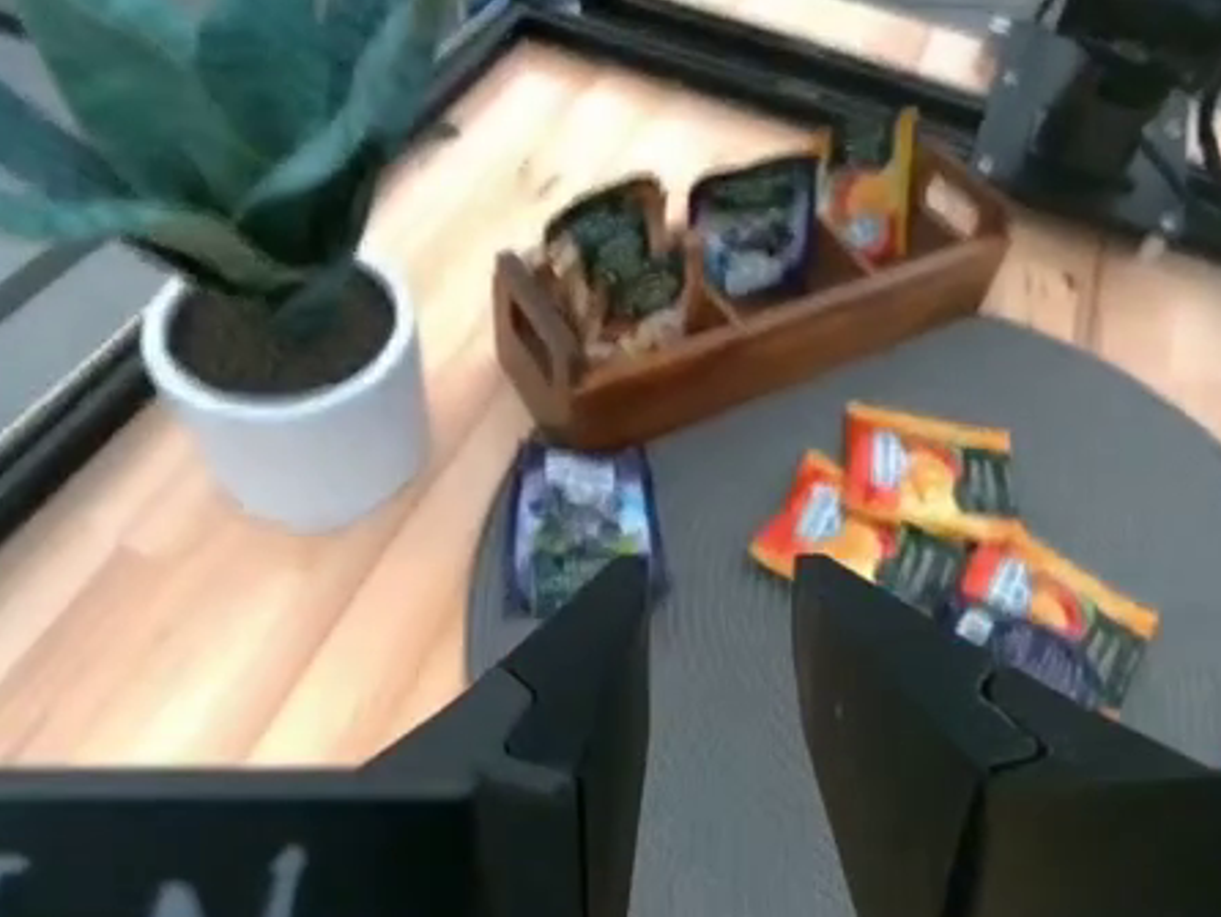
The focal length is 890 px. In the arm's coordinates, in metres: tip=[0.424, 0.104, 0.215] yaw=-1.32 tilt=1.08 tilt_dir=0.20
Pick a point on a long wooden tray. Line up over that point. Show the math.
Long wooden tray: pixel (748, 335)
Where the gripper would land: below the picture
Offset right in the picture ≈ 0.048 m
Offset up in the picture ≈ 0.227 m
Picture right, in the arm's axes = (cos(yaw), sin(yaw)) = (cos(-1.32), sin(-1.32)) = (0.248, -0.969)
Picture up, in the arm's axes = (-sin(yaw), cos(yaw)) = (0.969, 0.248)
Move = offset right × picture right + offset up × picture up = 0.048 × (0.248, -0.969) + 0.227 × (0.969, 0.248) = (0.232, 0.010) m
Goal = tip + move = (0.424, 0.104) + (0.232, 0.010) = (0.656, 0.114) m
Distance to move = √(0.232² + 0.010²) = 0.232 m
Lined up before moving (within 0.02 m)? 0.232 ≥ 0.02, so no
